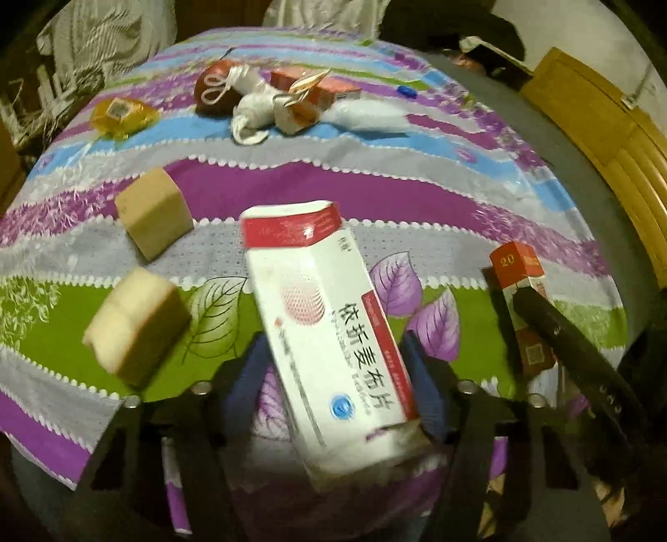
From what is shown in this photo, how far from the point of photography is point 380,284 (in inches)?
5.84

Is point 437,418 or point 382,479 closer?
point 437,418

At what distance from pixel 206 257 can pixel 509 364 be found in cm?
20.5

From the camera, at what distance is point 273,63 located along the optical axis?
0.37m

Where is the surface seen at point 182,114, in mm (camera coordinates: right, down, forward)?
(-192, -203, 229)

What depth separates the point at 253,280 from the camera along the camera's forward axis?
0.392ft

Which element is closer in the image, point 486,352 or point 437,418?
point 437,418

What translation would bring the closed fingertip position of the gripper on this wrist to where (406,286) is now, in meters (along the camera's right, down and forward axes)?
(0.043, -0.029, 0.020)

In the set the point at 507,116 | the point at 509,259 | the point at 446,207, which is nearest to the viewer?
the point at 509,259

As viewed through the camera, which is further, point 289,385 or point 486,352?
point 486,352

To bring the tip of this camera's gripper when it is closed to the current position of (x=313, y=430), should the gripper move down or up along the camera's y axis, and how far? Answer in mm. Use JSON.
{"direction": "down", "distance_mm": 28}

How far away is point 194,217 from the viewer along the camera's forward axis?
0.484ft

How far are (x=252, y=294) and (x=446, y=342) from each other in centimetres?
11.2

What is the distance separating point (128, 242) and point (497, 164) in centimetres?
44.6

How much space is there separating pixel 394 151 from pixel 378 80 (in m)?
0.30

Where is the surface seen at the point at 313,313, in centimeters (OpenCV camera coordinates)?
(-1.1, 1.7, 11.9)

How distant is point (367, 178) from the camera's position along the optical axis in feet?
0.67

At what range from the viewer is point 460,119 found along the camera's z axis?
36.2 cm

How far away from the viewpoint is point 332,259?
0.13 metres

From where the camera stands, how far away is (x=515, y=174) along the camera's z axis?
29.8cm

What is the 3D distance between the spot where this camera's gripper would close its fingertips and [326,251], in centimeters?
4.8

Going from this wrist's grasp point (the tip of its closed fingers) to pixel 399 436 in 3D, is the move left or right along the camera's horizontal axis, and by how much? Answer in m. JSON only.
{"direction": "right", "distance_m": 0.027}

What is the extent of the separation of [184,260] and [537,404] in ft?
0.59

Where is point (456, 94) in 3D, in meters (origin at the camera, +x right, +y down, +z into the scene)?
(0.286, -0.431, 0.444)

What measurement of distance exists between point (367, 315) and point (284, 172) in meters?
0.13

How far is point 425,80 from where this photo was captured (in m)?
0.47

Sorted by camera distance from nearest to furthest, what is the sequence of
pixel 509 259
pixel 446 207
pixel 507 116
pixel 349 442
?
pixel 349 442
pixel 509 259
pixel 446 207
pixel 507 116
